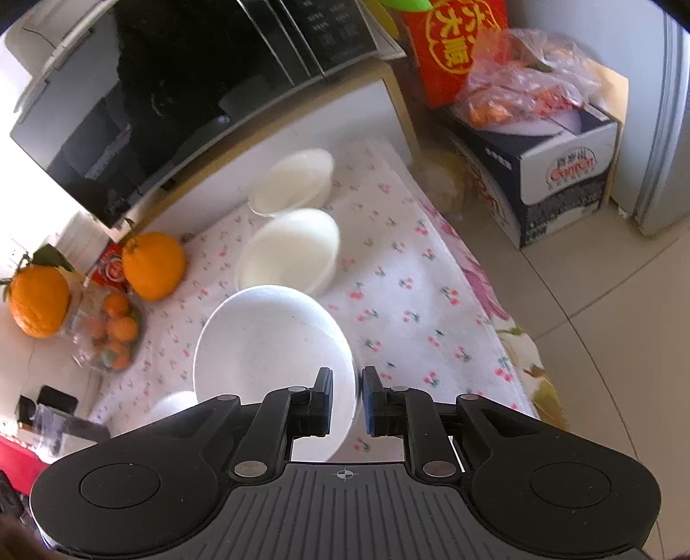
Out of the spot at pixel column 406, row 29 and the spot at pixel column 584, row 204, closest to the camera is the spot at pixel column 406, row 29.
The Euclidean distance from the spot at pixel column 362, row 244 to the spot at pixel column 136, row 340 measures 35.6 cm.
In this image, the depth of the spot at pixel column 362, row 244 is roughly 32.7 cm.
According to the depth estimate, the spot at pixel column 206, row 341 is 18.2 cm from the camera.
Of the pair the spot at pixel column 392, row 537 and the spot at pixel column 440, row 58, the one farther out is the spot at pixel column 440, row 58.
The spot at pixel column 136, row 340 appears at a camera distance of 40.3 cm.
